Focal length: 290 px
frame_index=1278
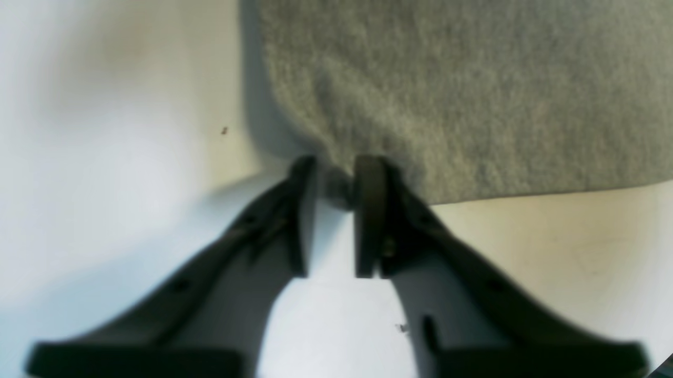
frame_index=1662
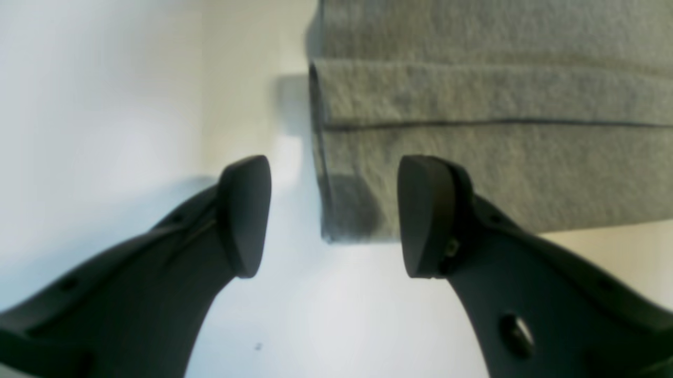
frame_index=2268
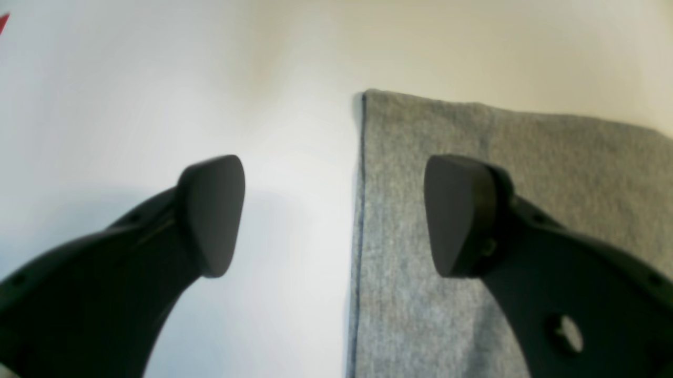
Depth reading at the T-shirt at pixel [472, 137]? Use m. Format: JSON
{"answer_m": 0.195}
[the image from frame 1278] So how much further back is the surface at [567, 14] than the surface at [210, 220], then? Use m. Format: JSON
{"answer_m": 0.024}
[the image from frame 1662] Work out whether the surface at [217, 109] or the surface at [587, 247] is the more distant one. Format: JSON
{"answer": "surface at [587, 247]"}
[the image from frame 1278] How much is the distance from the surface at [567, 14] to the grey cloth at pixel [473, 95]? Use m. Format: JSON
{"answer_m": 0.068}
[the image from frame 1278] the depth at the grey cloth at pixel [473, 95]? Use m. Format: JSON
{"answer_m": 0.137}
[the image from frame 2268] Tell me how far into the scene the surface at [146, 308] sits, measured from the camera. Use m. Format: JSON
{"answer_m": 0.064}
